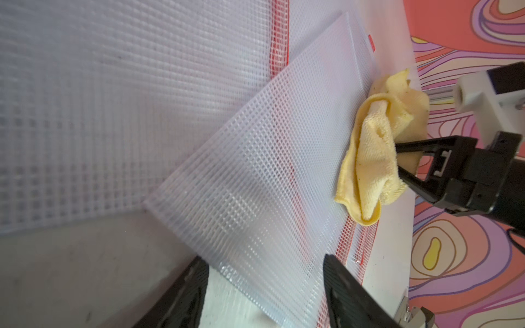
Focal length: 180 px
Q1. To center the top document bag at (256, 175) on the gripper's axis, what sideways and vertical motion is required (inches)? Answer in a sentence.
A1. To line the gripper up with the top document bag at (256, 175) in its own frame, it should move 0.2 inches left and 1.1 inches up.

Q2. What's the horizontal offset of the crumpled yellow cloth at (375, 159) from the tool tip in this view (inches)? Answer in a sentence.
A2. I need to move sideways to line up with the crumpled yellow cloth at (375, 159), and the move is 4.7 inches right.

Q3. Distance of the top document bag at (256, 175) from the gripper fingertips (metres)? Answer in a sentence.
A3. From the fingertips, the distance to the top document bag at (256, 175) comes to 0.048 metres.

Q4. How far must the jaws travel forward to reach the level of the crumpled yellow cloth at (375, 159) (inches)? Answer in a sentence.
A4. Along where the gripper points, the separation between its tips and the crumpled yellow cloth at (375, 159) is 4.4 inches.

